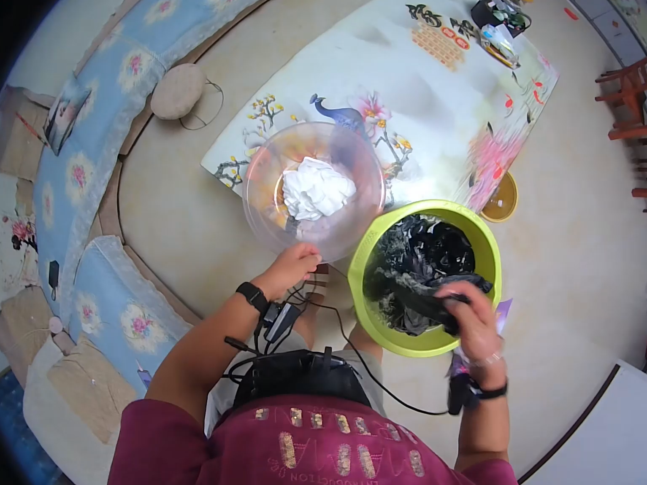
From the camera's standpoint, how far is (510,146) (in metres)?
0.70

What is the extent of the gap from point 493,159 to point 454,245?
379 mm

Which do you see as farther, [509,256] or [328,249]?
[509,256]

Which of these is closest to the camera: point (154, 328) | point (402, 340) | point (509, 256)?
point (402, 340)

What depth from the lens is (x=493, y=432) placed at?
24.7cm

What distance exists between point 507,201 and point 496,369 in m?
0.97

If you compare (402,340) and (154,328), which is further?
(154,328)

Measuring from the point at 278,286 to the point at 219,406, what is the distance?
0.799 ft

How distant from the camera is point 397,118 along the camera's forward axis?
0.71 m

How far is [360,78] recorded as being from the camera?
0.68m

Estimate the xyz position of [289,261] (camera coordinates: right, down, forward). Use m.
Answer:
(-0.058, 0.031, 0.433)

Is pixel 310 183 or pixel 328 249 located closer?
pixel 310 183

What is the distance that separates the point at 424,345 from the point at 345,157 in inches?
22.52

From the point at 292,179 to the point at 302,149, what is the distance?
10.5 centimetres

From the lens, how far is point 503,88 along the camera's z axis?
2.217ft

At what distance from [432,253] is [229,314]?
0.52 meters

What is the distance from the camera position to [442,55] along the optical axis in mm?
672

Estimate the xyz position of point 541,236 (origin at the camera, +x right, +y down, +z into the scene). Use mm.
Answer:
(1352, -65, 1203)

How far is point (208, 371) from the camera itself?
0.959ft

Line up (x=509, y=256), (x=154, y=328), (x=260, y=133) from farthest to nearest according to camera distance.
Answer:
(x=509, y=256), (x=154, y=328), (x=260, y=133)

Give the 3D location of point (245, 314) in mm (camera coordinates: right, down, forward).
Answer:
(-115, 102, 354)

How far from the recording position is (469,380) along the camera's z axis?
0.28 m

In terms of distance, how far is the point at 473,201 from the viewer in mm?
718
